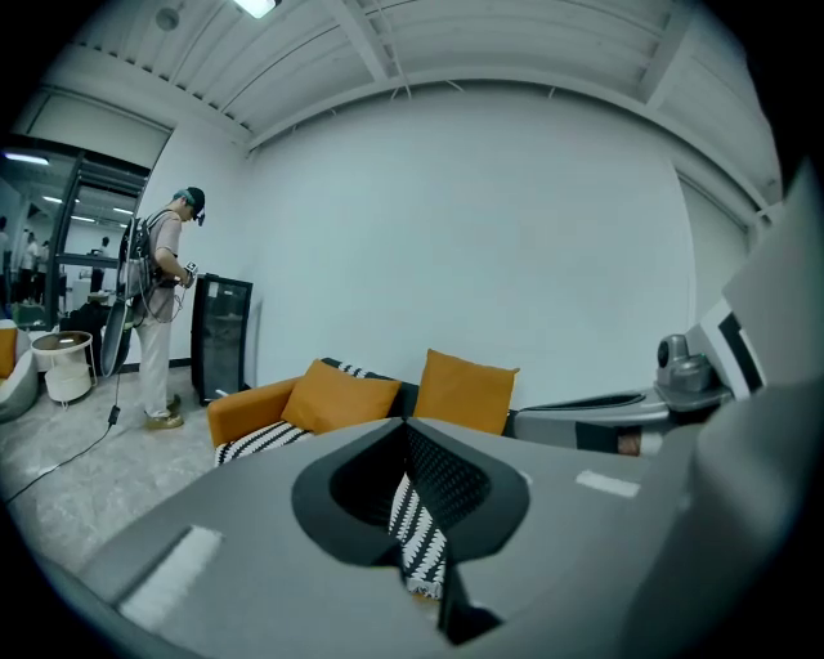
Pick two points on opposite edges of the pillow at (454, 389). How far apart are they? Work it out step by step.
Real span ≈ 37.7 cm
Opposite edges: (421, 382), (509, 401)
Span in pixels = √((509 − 421)² + (401 − 382)²) = 90 px
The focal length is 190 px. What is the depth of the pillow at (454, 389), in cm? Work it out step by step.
Distance from the camera = focal length × real span / span in pixels = 190 × 37.7 / 90 = 79.6 cm
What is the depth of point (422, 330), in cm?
99.9
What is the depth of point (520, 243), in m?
0.849
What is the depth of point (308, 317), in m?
1.241
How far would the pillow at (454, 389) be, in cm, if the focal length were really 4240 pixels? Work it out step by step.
Distance from the camera = focal length × real span / span in pixels = 4240 × 37.7 / 90 = 1776.1 cm
